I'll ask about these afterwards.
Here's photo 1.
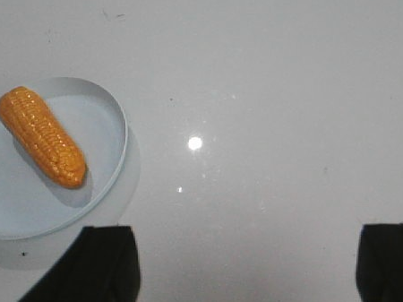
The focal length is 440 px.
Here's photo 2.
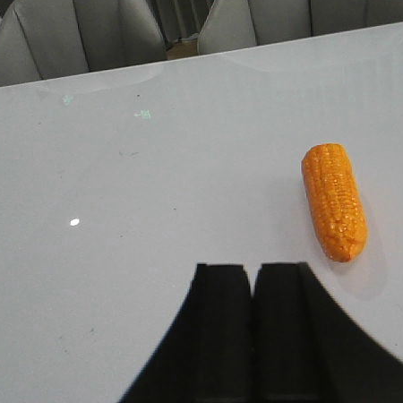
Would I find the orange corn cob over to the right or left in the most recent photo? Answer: right
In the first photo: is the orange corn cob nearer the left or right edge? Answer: left
